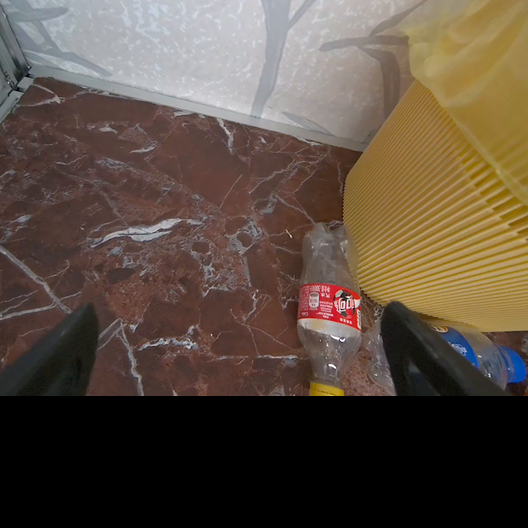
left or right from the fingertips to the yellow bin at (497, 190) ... right
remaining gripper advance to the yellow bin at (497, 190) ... 0.092 meters
